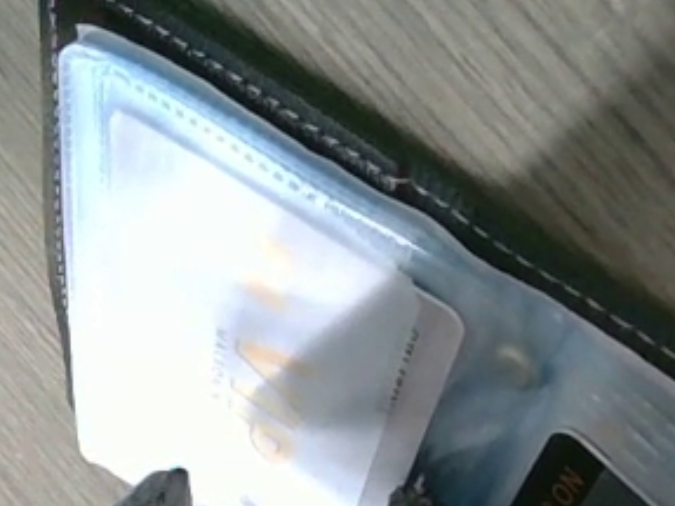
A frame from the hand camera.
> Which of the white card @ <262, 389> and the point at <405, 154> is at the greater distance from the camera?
The white card @ <262, 389>
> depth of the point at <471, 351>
0.114 meters
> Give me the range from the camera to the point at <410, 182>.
0.114 meters
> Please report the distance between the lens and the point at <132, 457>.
0.179 meters
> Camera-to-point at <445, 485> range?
0.127 meters
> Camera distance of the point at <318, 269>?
0.123 meters
